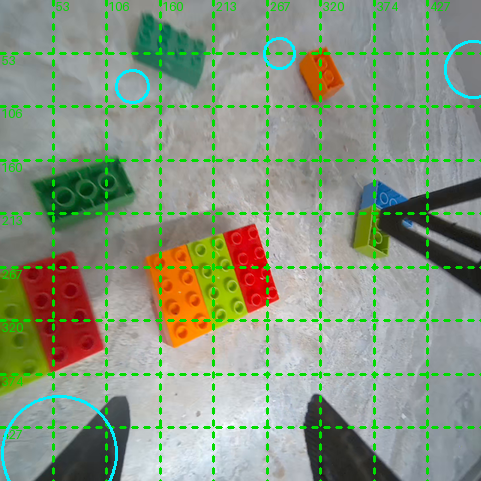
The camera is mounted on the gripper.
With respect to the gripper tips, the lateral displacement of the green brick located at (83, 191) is 10.1 centimetres left.
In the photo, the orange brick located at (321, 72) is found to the right of the gripper.
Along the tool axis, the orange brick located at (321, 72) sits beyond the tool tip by 30.7 centimetres.
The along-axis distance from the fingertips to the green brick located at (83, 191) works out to 13.7 centimetres.
